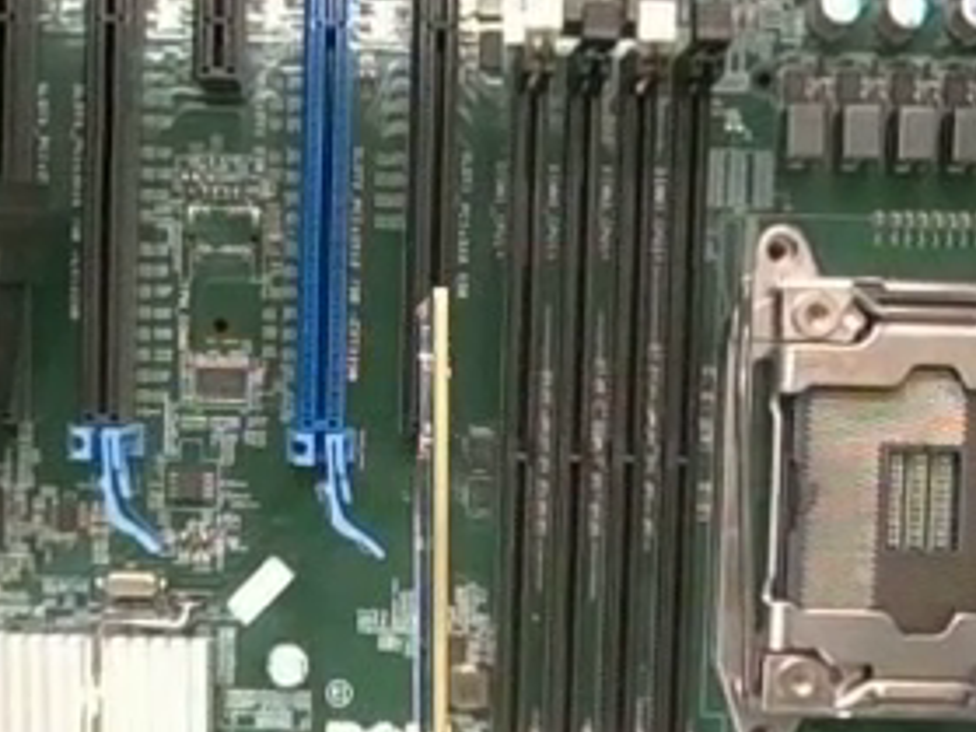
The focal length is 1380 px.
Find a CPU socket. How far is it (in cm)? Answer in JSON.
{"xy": [925, 429], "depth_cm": 26.2}
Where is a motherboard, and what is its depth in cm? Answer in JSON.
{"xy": [708, 341], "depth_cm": 26.4}
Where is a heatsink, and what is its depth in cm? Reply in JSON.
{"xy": [92, 726], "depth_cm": 26.2}
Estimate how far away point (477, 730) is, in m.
0.268
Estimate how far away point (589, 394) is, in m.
0.263
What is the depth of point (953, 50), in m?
0.261
